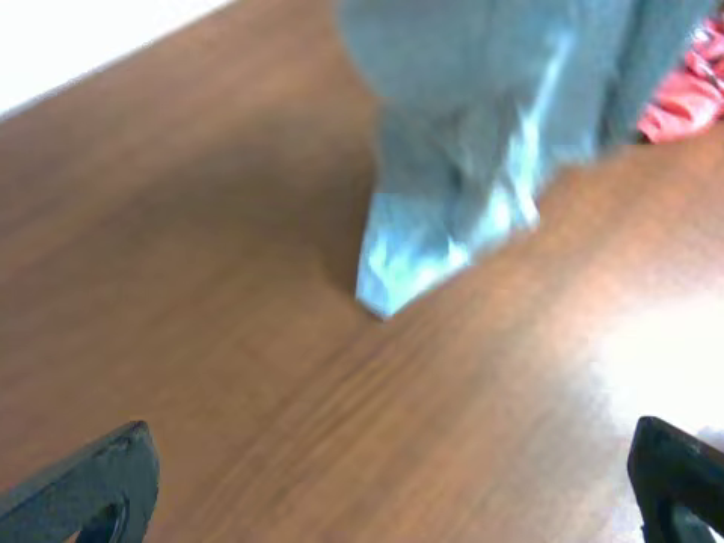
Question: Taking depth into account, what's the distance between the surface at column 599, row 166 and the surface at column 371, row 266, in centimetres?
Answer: about 27.1 centimetres

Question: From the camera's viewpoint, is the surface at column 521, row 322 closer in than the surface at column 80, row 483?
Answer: no

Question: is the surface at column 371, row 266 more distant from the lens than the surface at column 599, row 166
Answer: no

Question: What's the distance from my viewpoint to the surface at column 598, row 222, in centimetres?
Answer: about 45.4 centimetres

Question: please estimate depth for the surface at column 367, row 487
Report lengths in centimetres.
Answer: about 34.4 centimetres

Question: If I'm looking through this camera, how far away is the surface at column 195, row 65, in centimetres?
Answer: about 50.4 centimetres

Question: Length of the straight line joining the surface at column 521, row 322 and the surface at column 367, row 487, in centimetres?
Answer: about 18.1 centimetres

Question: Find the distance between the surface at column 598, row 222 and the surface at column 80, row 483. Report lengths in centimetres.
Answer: about 47.1 centimetres

